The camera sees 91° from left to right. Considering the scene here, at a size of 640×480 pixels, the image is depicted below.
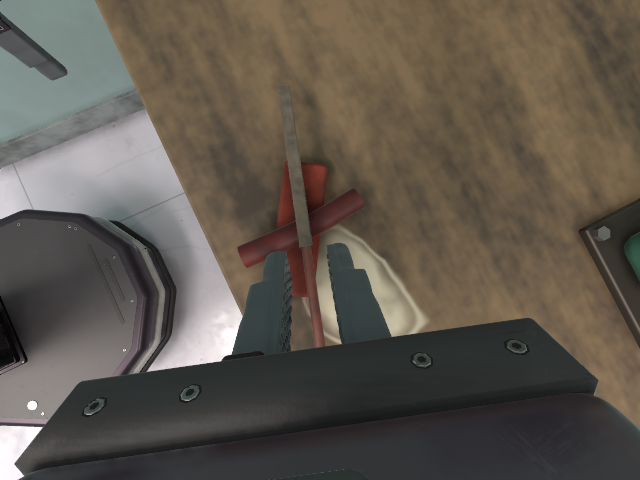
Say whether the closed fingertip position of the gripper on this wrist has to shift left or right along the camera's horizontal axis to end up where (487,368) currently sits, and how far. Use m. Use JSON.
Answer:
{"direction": "right", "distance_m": 0.040}

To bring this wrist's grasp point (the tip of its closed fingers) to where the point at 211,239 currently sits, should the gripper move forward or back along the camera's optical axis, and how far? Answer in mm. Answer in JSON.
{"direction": "forward", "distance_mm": 47}

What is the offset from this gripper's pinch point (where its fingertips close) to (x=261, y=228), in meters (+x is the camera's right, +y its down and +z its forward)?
(-0.034, -0.020, 0.050)

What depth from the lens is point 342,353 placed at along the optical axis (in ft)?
0.237

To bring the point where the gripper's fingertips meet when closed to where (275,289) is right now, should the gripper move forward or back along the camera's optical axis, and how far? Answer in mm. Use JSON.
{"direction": "back", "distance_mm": 37}

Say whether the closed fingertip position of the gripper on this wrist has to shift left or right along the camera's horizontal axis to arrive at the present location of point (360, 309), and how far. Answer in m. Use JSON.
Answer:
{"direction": "right", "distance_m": 0.019}

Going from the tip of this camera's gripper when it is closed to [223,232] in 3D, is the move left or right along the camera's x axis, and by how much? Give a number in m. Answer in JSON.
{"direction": "left", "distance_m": 0.059}

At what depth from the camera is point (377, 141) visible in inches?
8.78

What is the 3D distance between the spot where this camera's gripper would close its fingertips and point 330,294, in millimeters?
56

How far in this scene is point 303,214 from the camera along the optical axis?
0.178 meters

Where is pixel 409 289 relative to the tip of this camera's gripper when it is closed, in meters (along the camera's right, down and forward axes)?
(0.068, 0.022, 0.053)

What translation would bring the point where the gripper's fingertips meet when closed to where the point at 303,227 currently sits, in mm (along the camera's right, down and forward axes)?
(-4, -20, 14)

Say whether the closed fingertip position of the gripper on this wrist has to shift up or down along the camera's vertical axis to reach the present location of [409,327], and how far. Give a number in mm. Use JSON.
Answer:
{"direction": "down", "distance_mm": 47}

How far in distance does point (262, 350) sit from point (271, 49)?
0.214 metres

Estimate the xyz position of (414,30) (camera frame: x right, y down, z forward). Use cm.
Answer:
(7.0, -15.5, 23.1)

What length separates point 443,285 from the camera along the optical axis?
0.218m

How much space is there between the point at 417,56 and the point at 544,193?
13.7cm

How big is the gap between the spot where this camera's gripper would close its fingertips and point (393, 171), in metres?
0.103

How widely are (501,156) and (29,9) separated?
936 millimetres

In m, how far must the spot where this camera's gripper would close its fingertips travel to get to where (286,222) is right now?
0.042
